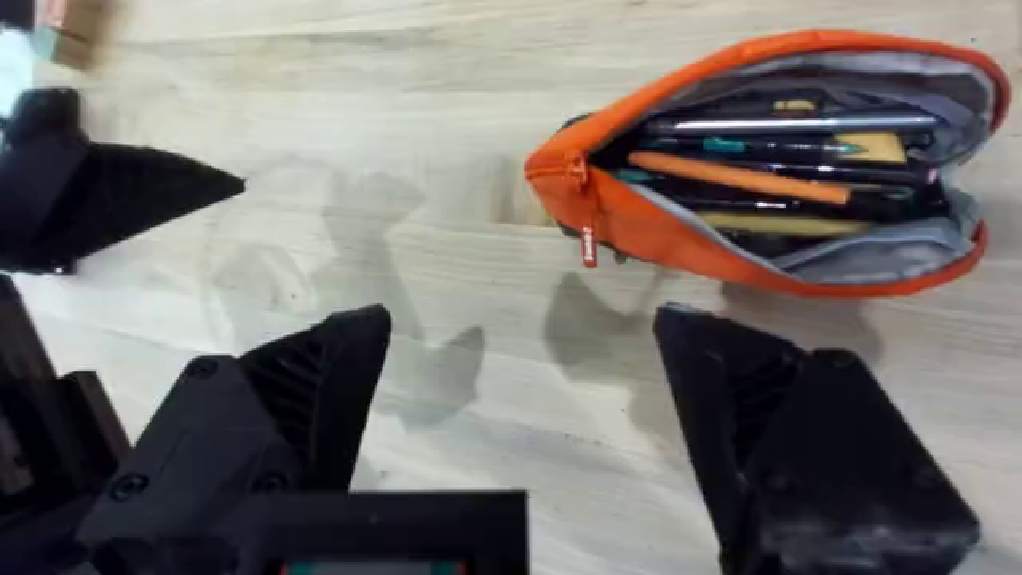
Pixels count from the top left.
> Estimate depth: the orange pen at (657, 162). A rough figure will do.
325 millimetres
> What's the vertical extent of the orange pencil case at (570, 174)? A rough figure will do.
100 millimetres
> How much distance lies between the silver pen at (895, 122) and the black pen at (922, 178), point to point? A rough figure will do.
31 millimetres
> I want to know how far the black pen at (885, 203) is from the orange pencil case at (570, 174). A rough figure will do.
156 millimetres
